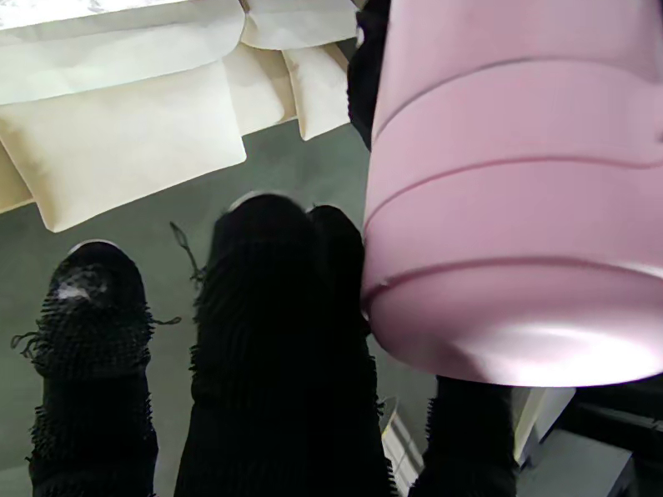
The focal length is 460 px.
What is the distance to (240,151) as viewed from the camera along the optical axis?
2.313 ft

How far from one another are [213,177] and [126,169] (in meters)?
0.13

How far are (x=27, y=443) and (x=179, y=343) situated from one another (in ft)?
0.68

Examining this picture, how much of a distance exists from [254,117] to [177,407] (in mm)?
449

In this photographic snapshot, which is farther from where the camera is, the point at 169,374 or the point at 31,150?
the point at 169,374

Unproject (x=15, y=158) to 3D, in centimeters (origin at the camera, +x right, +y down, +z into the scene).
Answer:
(-35.0, -10.0, 49.7)

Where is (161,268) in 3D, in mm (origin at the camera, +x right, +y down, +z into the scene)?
(-233, 27, 619)

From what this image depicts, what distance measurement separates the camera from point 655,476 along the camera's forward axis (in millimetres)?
2226

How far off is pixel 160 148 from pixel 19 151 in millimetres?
168

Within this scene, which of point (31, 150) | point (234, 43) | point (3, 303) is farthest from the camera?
point (234, 43)

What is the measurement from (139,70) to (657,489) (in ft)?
9.28

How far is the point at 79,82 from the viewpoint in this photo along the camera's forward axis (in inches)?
21.32

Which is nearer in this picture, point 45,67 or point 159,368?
point 45,67

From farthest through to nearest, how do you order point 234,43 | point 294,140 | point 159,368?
point 294,140
point 234,43
point 159,368

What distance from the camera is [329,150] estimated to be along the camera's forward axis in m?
0.85

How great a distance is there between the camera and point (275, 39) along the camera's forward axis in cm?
74.8

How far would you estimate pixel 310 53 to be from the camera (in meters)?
0.80

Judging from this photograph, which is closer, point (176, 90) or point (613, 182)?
point (613, 182)

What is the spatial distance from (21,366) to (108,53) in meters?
0.38

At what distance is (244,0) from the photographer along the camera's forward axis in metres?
0.71

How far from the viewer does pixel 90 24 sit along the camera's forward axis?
54.4 cm

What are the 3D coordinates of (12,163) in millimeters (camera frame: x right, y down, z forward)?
(-351, -93, 496)

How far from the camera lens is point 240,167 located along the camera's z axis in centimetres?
71.8
